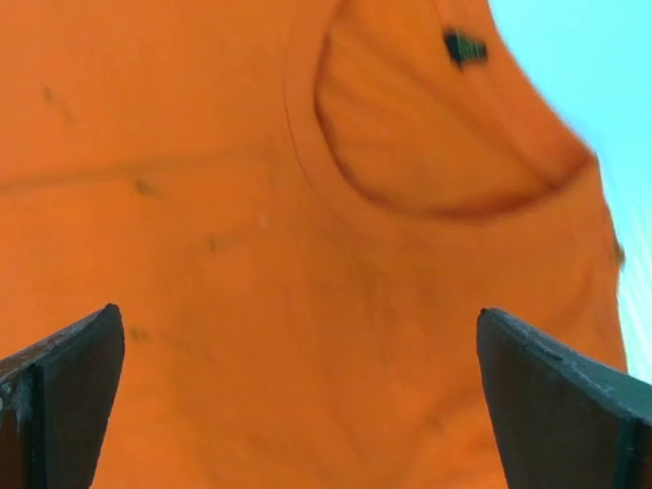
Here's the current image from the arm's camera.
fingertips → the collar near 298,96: 167 millimeters
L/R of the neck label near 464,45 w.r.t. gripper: right
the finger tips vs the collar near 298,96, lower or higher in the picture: lower
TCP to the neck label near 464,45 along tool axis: 159 millimeters
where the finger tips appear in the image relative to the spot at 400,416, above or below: above
